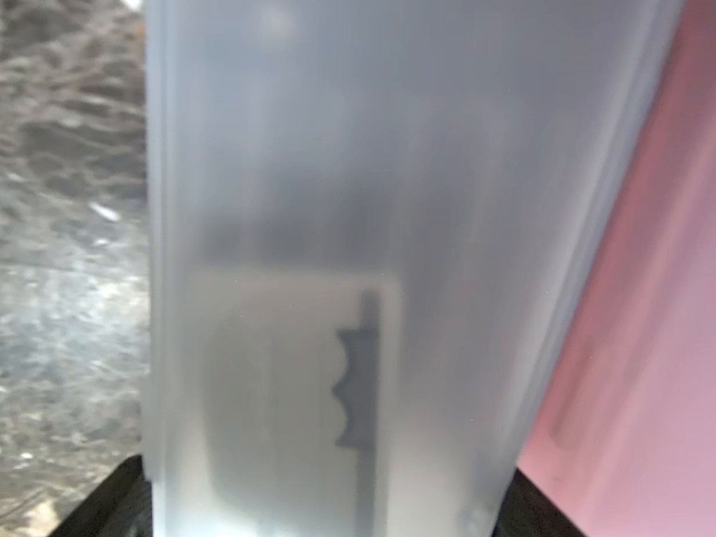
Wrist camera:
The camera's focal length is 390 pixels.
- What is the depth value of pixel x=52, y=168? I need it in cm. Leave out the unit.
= 7.3
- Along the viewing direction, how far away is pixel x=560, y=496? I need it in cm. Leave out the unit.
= 12.5
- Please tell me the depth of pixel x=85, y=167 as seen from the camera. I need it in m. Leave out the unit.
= 0.074
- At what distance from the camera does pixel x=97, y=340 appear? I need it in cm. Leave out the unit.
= 8.9
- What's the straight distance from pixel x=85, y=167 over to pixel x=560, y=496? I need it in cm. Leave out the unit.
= 15.0
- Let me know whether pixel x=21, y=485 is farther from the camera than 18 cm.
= nope
